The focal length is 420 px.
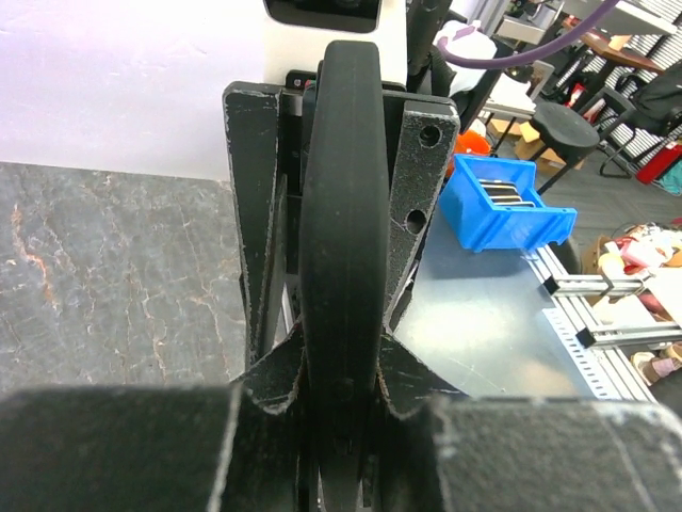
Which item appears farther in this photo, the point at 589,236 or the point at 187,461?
the point at 589,236

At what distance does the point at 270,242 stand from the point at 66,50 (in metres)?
0.576

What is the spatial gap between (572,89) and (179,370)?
3.993 m

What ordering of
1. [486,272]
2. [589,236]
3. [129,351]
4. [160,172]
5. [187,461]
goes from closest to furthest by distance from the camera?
1. [187,461]
2. [129,351]
3. [160,172]
4. [486,272]
5. [589,236]

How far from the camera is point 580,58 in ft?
11.049

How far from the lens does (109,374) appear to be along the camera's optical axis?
17.53 inches

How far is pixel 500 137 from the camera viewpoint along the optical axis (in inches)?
109.95

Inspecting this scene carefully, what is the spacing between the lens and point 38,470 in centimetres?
3.0

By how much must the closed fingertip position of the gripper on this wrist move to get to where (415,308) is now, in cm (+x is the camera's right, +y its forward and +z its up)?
(10.6, 49.6, -6.1)

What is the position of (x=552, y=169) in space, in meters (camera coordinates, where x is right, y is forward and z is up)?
(1.527, 3.093, 0.655)

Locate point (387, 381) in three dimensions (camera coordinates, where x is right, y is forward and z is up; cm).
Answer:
(0.8, 7.9, -2.3)

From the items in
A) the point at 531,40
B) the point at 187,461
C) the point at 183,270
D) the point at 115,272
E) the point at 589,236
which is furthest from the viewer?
the point at 589,236

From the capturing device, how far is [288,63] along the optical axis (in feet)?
0.535

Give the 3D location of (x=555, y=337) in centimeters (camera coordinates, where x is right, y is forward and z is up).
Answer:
(35.3, 70.5, -13.6)

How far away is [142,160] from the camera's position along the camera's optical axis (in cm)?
68.6

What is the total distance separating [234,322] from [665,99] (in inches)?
156.60

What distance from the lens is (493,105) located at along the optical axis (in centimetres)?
138.2

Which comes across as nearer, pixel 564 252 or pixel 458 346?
pixel 458 346

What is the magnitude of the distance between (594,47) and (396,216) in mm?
3659

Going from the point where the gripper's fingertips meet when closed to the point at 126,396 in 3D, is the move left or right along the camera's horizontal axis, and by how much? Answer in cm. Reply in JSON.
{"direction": "left", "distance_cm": 1.7}

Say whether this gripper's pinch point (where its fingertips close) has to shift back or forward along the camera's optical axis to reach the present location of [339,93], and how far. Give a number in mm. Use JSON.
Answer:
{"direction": "back", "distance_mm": 79}

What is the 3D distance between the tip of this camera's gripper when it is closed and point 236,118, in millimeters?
81

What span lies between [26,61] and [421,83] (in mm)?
566

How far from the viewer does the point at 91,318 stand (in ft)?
1.571

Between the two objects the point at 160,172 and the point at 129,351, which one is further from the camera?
the point at 160,172

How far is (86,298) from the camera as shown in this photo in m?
0.493

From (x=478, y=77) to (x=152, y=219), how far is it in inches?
18.79
